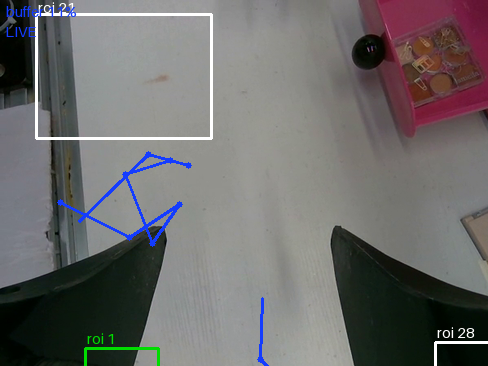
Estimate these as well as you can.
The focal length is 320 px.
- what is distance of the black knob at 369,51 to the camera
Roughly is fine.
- 288 mm
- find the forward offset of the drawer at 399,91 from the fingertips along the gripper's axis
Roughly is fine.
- 175 mm
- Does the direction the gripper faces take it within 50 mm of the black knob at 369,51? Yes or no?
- no
